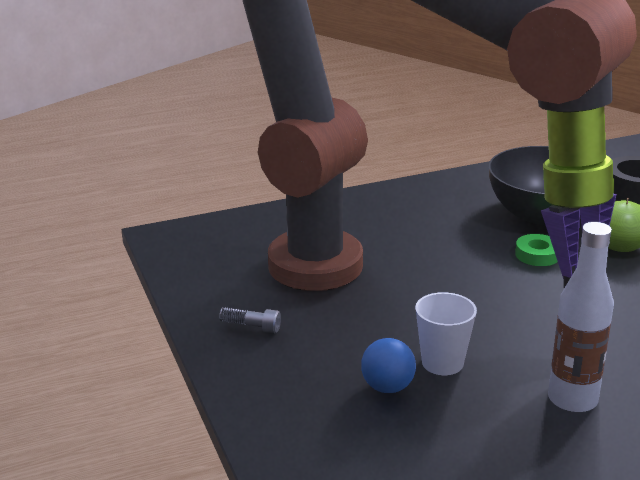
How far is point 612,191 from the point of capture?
112.5 cm

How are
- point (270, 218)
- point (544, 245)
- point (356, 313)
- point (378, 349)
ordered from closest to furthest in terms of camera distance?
point (378, 349)
point (356, 313)
point (544, 245)
point (270, 218)

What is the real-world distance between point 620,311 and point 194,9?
413.6cm

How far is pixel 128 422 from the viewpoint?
2488mm

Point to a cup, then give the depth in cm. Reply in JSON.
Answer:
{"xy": [444, 338], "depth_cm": 116.0}

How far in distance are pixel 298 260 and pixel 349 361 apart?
21.7cm

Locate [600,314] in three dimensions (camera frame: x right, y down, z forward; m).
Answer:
(0.314, 0.083, 1.066)

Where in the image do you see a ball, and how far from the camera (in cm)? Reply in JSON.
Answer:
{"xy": [388, 365], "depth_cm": 112.8}

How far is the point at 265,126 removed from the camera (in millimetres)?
4304

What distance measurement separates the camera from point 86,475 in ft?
7.59

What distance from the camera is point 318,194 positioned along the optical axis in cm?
133.4

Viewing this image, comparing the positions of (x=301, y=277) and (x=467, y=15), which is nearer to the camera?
(x=467, y=15)

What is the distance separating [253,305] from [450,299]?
0.29 m

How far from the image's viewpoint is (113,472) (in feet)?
7.62

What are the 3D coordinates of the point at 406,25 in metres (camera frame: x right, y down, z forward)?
(0.464, -1.151, 5.102)

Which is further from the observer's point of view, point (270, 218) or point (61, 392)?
point (61, 392)

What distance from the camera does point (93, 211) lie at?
3573 millimetres

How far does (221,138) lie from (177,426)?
1953 millimetres

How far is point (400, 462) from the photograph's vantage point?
1057mm
